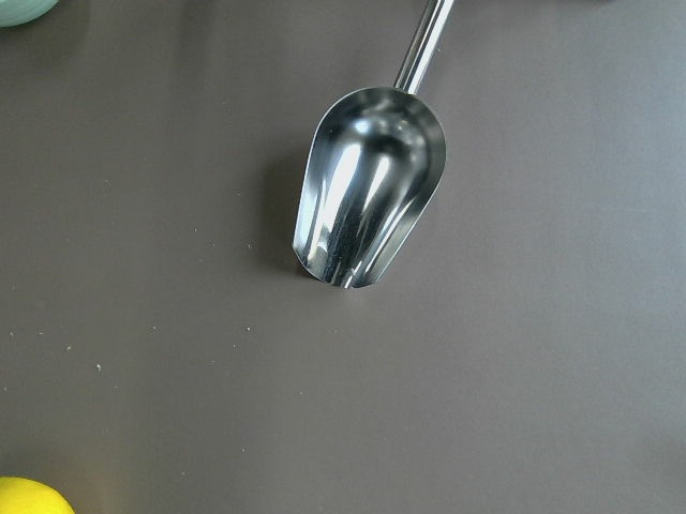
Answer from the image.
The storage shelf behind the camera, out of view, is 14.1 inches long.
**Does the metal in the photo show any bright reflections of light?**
Yes, there are bright streaks of reflected light on the shiny metal.

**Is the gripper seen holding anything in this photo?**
No, no gripper fingers can be seen holding anything.

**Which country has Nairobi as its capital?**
Kenya

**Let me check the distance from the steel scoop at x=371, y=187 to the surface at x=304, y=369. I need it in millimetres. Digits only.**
145

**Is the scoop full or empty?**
The scoop is empty.

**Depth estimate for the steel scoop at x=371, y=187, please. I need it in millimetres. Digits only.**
372

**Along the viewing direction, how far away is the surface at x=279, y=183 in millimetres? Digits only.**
395

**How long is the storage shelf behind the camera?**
The storage shelf is 14.1 inches long.

